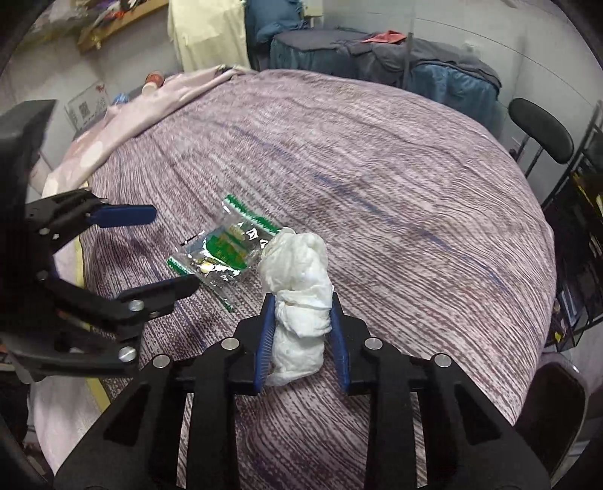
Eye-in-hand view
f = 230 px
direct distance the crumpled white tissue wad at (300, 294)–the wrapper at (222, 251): 93 mm.
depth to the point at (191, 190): 200 mm.
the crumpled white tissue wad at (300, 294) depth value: 106 mm.
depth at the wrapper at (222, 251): 174 mm.
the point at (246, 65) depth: 1078 mm.
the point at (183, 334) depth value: 142 mm.
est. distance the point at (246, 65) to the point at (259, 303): 1488 mm.
